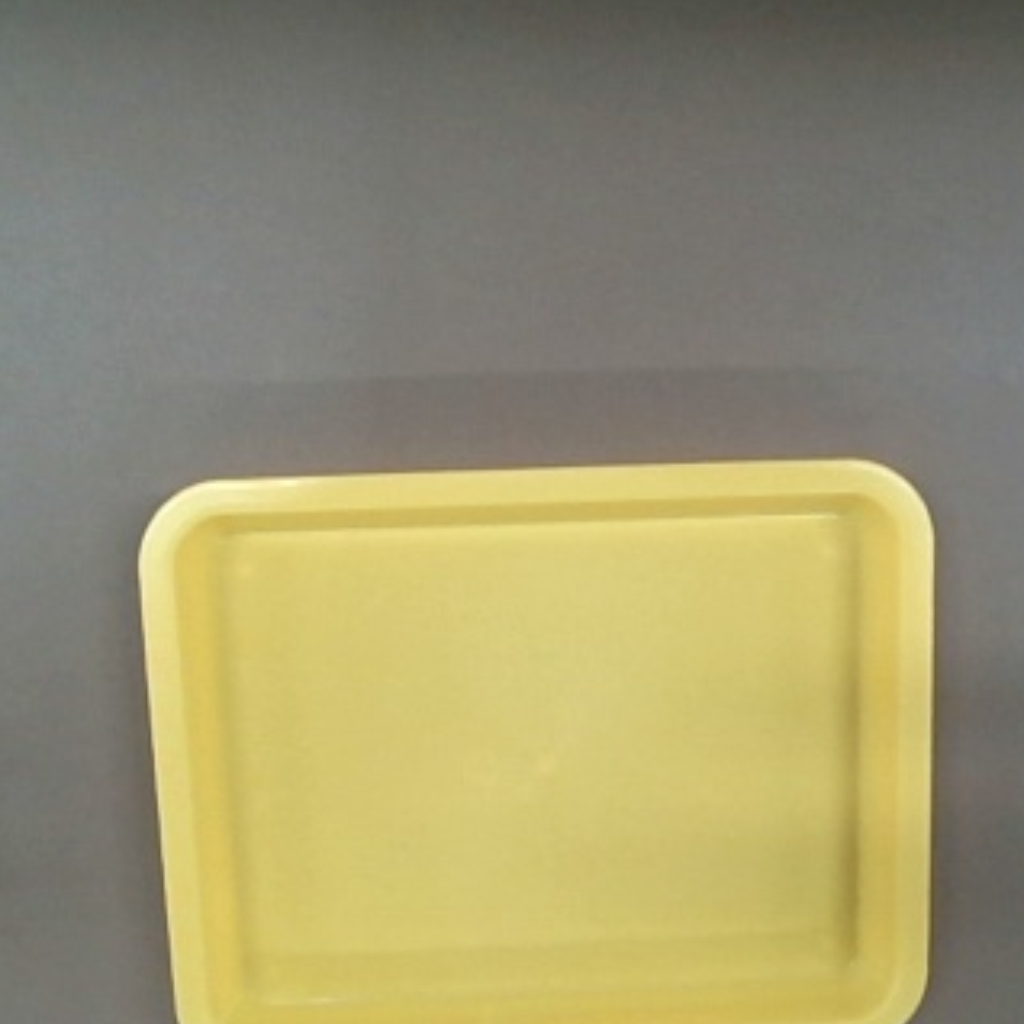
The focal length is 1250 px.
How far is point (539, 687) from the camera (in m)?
0.56
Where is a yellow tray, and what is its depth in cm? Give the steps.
Position in the image: (542, 761)
Edge pixels: (160, 784), (929, 752)
Size in the image = sqrt((929 - 160)**2 + (784 - 752)**2) = 770 px
Actual size ~ 33.3 cm
Distance from the camera = focal length * actual size / size in the image = 1250 * 33.3 / 770 = 54.1 cm
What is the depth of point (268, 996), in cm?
57.3
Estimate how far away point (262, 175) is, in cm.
52.4
